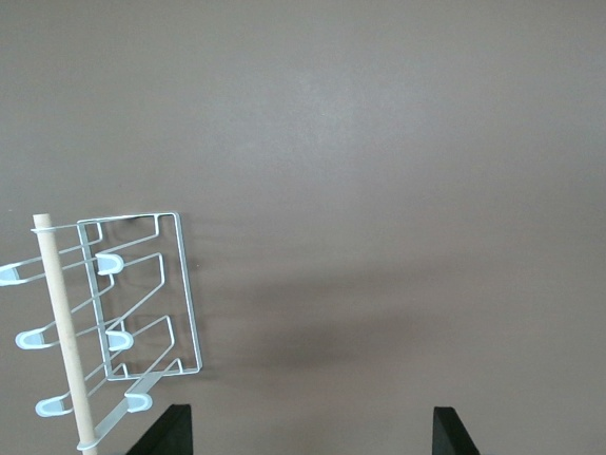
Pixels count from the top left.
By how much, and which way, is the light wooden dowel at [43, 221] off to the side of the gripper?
26.3 centimeters to the left.
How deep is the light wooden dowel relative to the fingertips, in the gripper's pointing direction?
21.5 centimeters.
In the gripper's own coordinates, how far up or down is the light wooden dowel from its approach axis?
7.7 centimeters up.
